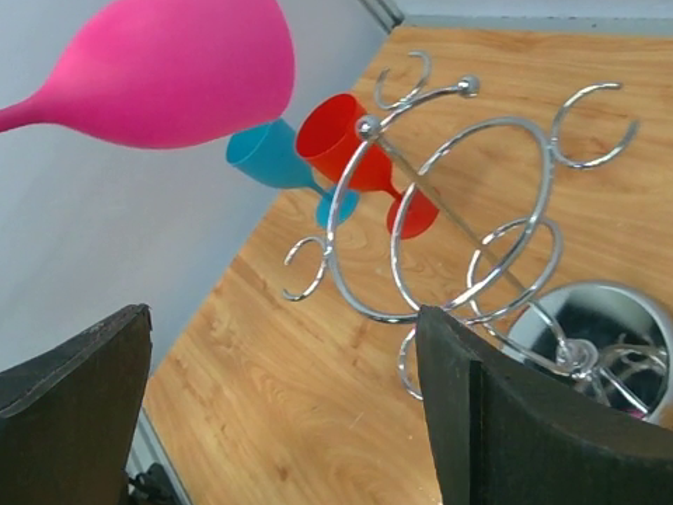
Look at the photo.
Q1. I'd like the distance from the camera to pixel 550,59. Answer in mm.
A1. 694

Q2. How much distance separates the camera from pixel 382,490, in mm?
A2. 563

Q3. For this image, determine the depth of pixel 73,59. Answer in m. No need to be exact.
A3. 0.25

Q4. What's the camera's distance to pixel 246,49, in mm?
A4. 278

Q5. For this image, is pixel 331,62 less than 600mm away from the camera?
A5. No.

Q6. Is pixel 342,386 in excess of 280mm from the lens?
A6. Yes.

